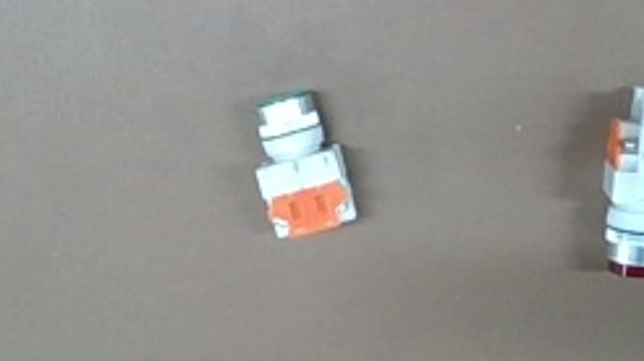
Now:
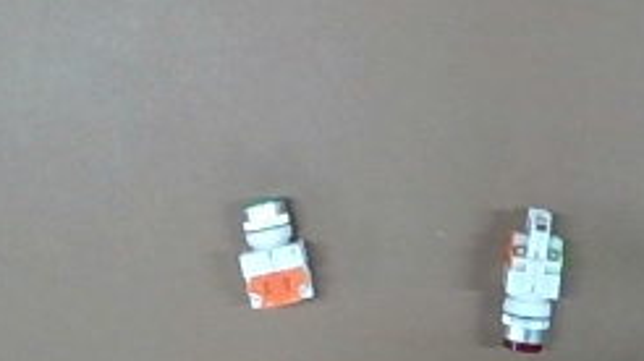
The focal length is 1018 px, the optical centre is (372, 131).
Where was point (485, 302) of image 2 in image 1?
[582, 213]
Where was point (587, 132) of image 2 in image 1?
out of view
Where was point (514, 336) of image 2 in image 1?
[623, 257]
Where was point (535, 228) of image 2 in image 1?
out of view
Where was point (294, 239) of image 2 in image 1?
[327, 145]
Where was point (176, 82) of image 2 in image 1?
out of view
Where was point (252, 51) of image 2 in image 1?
out of view
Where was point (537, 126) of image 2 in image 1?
out of view
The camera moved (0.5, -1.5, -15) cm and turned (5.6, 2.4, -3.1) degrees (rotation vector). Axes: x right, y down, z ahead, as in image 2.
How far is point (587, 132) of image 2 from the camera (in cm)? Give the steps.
Same point in image 1: out of view, so can't triangulate
Depth ≈ 62.2 cm
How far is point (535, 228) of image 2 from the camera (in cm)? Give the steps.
Same point in image 1: out of view, so can't triangulate
Depth ≈ 59.5 cm
